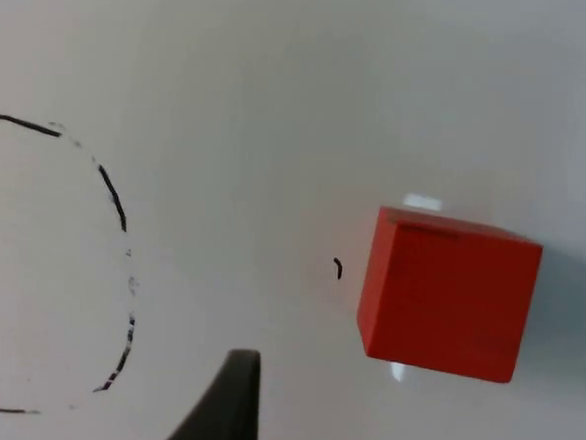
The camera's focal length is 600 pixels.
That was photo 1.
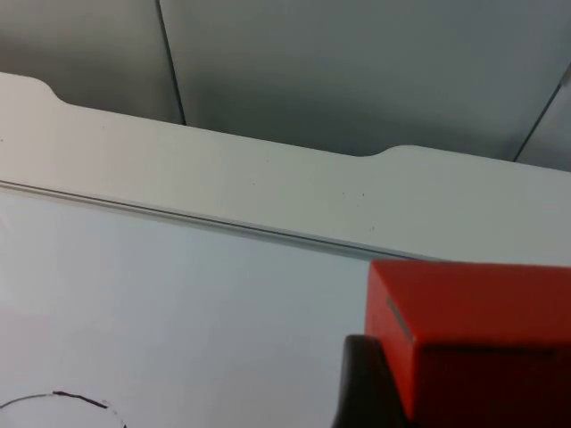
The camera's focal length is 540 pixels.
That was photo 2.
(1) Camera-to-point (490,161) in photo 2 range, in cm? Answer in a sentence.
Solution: I'd say 58.4 cm.
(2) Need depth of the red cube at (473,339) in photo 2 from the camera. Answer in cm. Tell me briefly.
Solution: About 7.9 cm.
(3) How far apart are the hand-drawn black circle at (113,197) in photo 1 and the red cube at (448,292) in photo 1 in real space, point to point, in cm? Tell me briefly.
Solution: Around 14.5 cm, point to point.
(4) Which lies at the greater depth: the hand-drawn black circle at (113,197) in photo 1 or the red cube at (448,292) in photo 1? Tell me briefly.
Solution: The hand-drawn black circle, by depth.
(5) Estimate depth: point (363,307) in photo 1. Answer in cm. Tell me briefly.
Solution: 23.6 cm.
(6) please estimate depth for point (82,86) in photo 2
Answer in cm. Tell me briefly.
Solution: Looks like 68.2 cm.
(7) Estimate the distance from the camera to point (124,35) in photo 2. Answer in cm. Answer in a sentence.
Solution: The depth is 59.5 cm.
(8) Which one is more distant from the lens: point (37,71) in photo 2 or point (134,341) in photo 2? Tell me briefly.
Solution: Point (37,71) in photo 2.
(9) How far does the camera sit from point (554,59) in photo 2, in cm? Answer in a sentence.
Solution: Its depth is about 49.7 cm.
